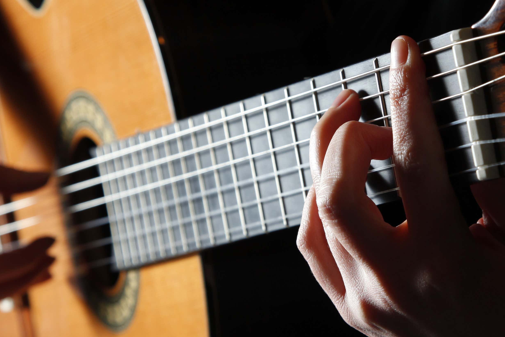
[request] Can you estimate how wide the guitar neck actually is (centimeters)? Digits only.
[reply] 5.7
[request] Compute the depth of the guitar neck in camera coordinates. (Unit: centimeters) Digits only.
[reply] 30.4
